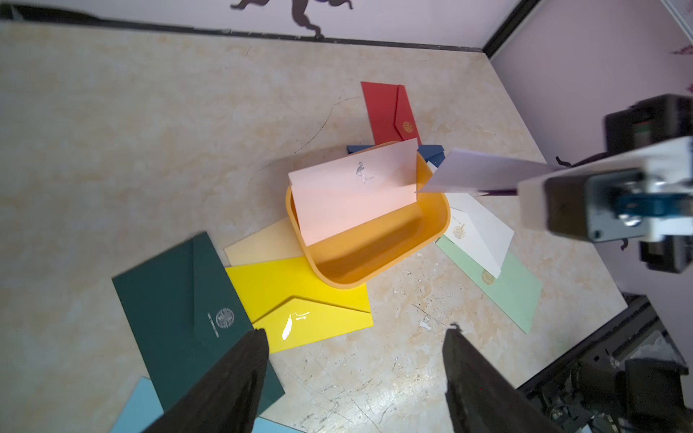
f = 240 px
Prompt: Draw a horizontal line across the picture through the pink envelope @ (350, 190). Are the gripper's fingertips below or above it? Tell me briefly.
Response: The gripper's fingertips appear below the pink envelope @ (350, 190) in the picture.

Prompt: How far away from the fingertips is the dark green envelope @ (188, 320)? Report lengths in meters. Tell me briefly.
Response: About 0.291 m.

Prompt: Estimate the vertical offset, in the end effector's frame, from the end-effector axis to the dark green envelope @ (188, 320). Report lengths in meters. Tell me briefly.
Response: Go 0.161 m down.

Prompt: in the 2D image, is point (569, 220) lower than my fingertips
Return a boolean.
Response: False.

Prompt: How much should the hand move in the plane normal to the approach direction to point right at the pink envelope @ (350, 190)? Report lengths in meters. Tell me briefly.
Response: Go 0.002 m right and 0.050 m down.

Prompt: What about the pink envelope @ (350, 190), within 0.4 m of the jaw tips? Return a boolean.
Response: true

